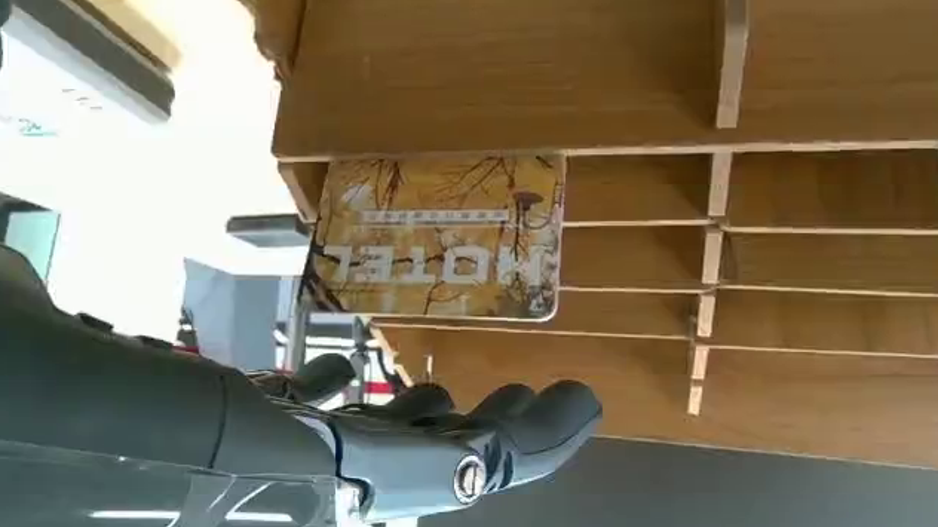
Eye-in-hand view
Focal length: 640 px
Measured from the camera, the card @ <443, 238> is 13.2 centimetres away.
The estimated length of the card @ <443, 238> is 5.2 centimetres.
